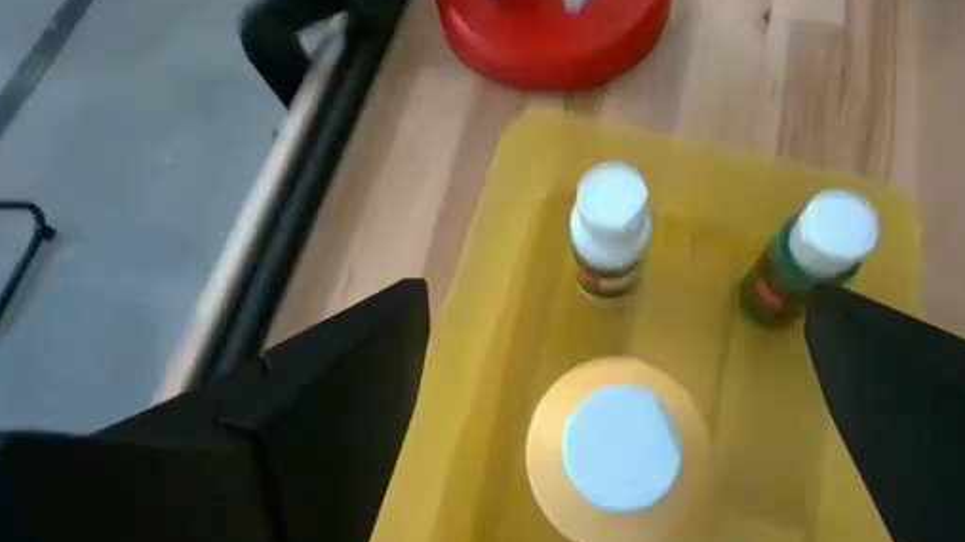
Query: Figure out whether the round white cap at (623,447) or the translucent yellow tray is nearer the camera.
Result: the round white cap
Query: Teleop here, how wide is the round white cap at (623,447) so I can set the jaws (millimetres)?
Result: about 25 millimeters
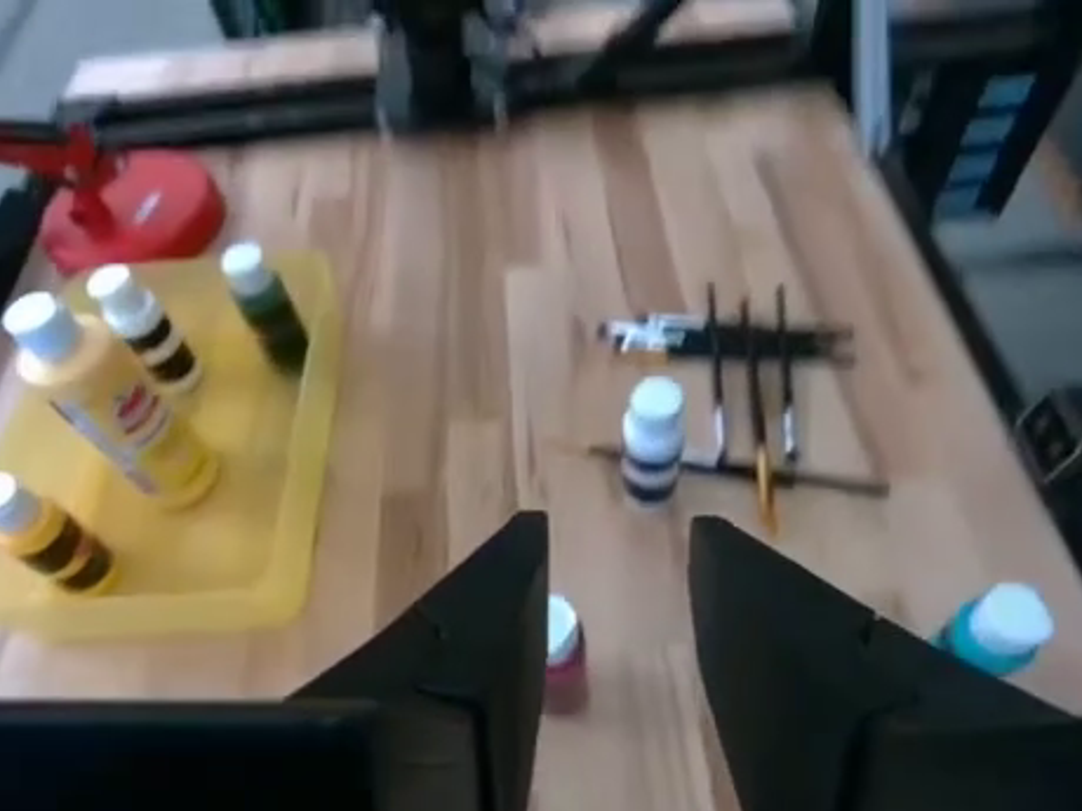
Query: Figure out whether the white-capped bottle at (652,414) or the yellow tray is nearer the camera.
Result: the white-capped bottle
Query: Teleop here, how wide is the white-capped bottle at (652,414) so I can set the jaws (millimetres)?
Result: about 31 millimeters
